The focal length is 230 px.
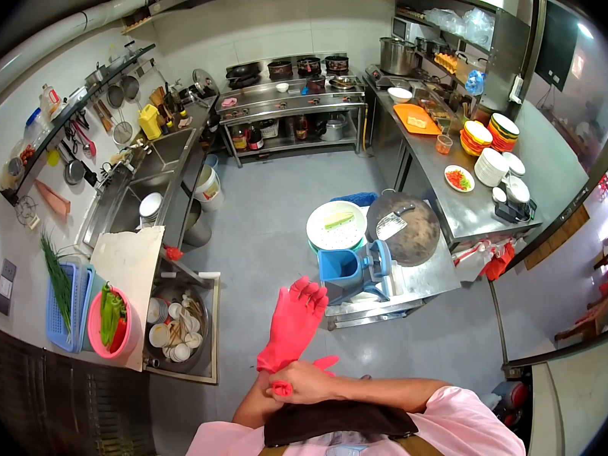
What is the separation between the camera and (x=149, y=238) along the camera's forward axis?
1.006 meters

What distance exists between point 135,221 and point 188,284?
615 mm

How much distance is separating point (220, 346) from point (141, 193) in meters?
1.251

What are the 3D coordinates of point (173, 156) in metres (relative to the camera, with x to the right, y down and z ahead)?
(-1.604, -0.884, 2.462)

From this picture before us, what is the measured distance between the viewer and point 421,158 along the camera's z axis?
117.5 cm

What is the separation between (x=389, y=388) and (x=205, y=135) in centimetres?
231.5

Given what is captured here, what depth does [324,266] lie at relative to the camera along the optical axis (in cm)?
66.9

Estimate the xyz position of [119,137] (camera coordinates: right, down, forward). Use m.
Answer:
(-1.530, -0.758, 1.384)

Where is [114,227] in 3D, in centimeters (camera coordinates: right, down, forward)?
(-128.2, -0.6, 119.3)

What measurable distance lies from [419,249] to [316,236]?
17.70 inches

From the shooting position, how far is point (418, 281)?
868 millimetres

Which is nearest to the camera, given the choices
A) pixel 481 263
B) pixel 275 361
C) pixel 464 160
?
pixel 275 361

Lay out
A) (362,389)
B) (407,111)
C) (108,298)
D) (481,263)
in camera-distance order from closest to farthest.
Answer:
1. (362,389)
2. (108,298)
3. (481,263)
4. (407,111)

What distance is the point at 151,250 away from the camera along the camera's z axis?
96.5cm

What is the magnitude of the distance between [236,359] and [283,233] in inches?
40.59

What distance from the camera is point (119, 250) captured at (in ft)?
3.393

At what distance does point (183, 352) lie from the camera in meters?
1.305

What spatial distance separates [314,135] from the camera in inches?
87.54

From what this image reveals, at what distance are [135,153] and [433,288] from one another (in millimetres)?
2349

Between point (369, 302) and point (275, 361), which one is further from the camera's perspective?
point (369, 302)

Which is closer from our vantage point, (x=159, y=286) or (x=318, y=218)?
(x=318, y=218)

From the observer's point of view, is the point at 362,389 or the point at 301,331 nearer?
the point at 362,389

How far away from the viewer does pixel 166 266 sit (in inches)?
74.58
